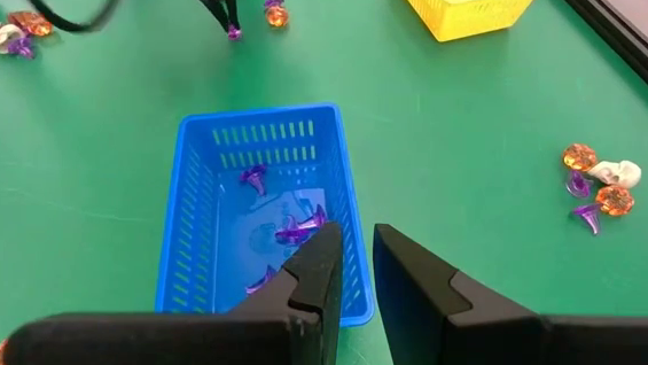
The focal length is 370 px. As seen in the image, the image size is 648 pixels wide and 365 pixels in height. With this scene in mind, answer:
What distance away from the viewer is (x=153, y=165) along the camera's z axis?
1.020 feet

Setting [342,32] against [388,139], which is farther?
[342,32]

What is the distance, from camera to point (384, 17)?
1.355ft

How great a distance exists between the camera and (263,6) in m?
0.427

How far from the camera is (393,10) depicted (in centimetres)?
41.9

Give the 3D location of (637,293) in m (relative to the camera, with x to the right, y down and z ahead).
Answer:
(0.204, 0.072, 0.243)

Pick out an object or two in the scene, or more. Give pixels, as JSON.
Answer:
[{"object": "blue mesh tray", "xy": [182, 242]}]

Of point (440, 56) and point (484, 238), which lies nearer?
point (484, 238)

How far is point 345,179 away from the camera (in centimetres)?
22.8

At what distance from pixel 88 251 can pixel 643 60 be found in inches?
20.38

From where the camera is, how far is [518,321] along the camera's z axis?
0.039 meters

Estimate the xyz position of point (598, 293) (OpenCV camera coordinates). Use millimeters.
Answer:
(179, 72, 244)

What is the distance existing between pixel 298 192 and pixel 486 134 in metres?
0.173

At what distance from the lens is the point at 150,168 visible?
309 mm

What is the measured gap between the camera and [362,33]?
0.399 metres

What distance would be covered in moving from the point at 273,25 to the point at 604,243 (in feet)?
1.194

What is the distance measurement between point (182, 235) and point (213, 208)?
5.4 cm
